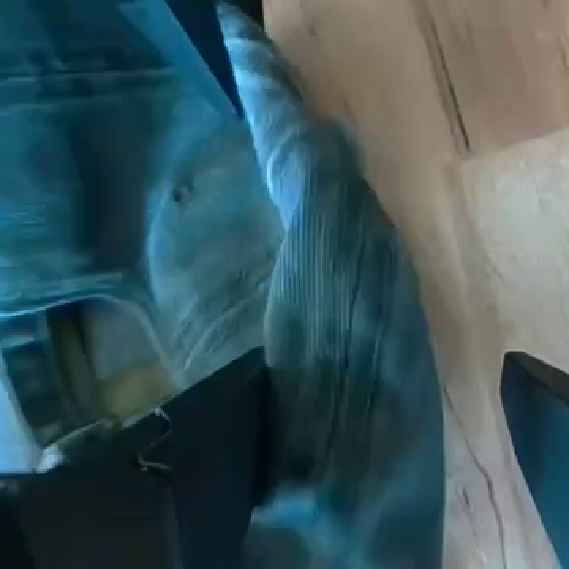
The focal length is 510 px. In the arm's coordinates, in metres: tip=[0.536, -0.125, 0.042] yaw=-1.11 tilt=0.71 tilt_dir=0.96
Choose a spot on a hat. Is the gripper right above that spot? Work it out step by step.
Hat: at (346, 364)
Spot straight below the gripper: (400, 378)
Offset right in the picture ≈ -0.005 m
Offset up in the picture ≈ 0.001 m
Picture right, in the arm's axes = (cos(yaw), sin(yaw)) = (cos(-1.11), sin(-1.11)) = (0.445, -0.896)
Picture up, in the arm's axes = (-sin(yaw), cos(yaw)) = (0.896, 0.445)
Move = offset right * picture right + offset up * picture up = -0.005 * (0.445, -0.896) + 0.001 * (0.896, 0.445) = (-0.001, 0.005) m
Goal = tip + move = (0.536, -0.125) + (-0.001, 0.005) = (0.535, -0.120) m
Distance to move = sqrt((-0.001)^2 + 0.005^2) = 0.005 m
Lined up (within 0.02 m)? 0.005 < 0.02, so yes
